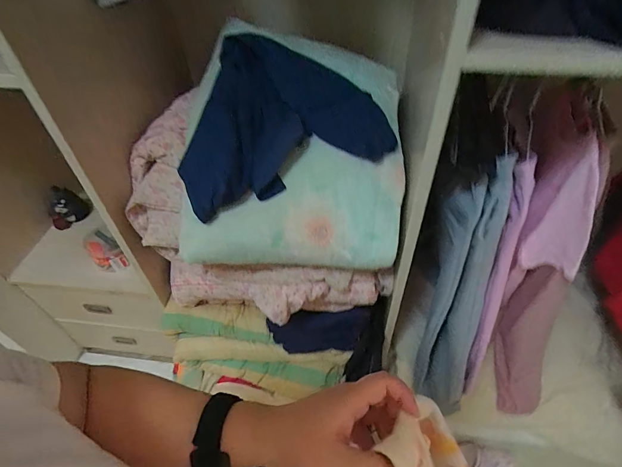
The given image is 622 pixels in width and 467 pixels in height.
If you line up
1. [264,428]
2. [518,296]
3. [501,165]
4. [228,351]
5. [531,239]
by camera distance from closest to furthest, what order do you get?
[264,428] < [501,165] < [531,239] < [518,296] < [228,351]

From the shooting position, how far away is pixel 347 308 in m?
0.882

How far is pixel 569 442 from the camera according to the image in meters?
1.061

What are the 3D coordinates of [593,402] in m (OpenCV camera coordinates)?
(0.776, 0.466, 1.017)

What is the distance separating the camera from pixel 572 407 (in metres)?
1.021

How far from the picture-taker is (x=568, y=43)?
40.9cm

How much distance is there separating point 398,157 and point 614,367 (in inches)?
40.43

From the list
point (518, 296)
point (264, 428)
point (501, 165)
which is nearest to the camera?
point (264, 428)

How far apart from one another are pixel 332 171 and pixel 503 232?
32.7 centimetres

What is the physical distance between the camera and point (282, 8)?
54.8cm

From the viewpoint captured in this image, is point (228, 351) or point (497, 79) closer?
point (497, 79)

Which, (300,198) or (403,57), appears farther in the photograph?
(403,57)

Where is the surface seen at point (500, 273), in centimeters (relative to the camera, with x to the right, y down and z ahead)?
(37.1, 7.9, 72.2)

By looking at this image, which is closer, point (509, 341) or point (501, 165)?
point (501, 165)

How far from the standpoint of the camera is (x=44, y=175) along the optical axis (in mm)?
984

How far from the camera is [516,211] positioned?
644 millimetres

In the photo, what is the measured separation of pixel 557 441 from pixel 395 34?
1176mm

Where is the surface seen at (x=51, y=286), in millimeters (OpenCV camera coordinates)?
(-672, 138, 958)

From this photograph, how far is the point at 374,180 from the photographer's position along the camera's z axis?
669 millimetres

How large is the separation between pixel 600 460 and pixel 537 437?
203 mm

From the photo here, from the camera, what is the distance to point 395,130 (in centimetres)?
70.6

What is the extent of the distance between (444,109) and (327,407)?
1.221ft

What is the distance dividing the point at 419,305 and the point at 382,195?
1.647 ft
